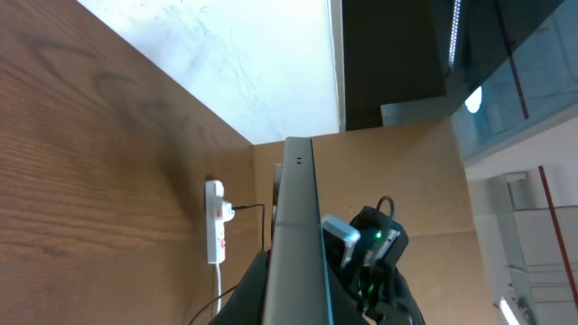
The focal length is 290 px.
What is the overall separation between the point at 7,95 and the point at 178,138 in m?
0.34

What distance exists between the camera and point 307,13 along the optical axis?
47.8 centimetres

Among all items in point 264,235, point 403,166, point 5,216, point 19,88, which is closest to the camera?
point 5,216

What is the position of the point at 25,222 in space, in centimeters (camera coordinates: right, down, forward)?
(-28.9, 6.5, 31.6)

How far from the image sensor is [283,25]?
503mm

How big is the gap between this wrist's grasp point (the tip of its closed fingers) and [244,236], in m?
0.93

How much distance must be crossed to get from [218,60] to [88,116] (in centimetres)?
27.0

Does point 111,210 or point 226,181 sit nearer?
point 111,210

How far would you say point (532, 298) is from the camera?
2474mm

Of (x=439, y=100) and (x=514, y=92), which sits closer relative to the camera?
(x=439, y=100)

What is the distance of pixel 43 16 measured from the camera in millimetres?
364

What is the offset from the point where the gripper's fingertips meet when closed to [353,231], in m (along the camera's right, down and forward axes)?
(0.065, 0.038, 0.209)

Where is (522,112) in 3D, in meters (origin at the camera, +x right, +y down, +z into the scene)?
(1.884, -0.410, 2.366)

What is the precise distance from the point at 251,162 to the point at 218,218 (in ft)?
1.59

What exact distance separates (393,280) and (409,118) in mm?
815

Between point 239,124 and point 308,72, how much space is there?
383 millimetres

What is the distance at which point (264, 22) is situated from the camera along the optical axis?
493 mm

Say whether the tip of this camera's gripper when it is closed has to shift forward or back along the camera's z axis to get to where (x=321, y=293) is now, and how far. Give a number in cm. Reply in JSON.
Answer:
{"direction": "back", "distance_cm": 3.0}

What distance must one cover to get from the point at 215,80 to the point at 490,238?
323.6 cm

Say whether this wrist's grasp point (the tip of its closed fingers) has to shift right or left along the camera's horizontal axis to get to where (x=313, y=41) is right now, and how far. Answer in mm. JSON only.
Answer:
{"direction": "right", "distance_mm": 44}

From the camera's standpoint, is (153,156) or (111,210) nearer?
(111,210)

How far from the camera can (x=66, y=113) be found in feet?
1.24

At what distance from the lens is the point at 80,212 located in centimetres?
38.4

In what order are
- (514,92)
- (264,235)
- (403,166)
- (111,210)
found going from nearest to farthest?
1. (111,210)
2. (403,166)
3. (264,235)
4. (514,92)

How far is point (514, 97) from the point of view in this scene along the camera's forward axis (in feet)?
8.07

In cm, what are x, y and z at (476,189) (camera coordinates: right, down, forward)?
(191.7, 27.4, 301.6)

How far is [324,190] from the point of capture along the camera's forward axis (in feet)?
3.60
